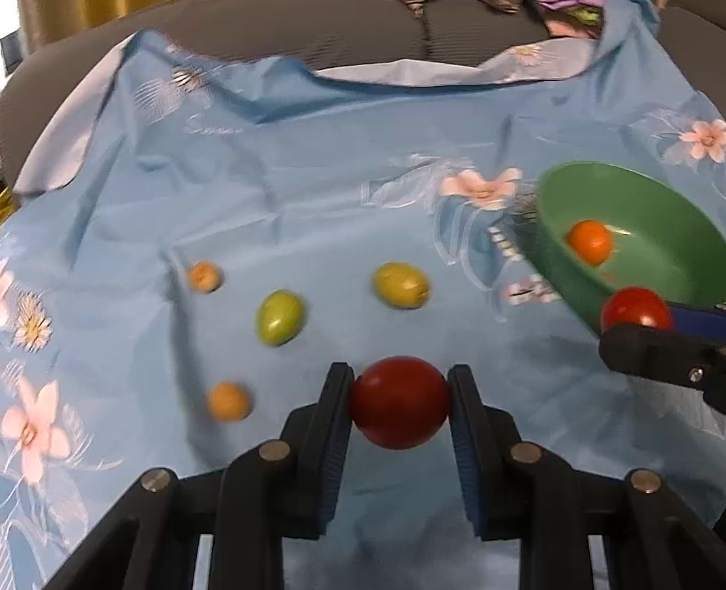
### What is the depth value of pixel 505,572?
roughly 16.5 centimetres

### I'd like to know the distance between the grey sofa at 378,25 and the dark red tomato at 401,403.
roughly 64.4 centimetres

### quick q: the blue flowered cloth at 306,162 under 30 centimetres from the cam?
no

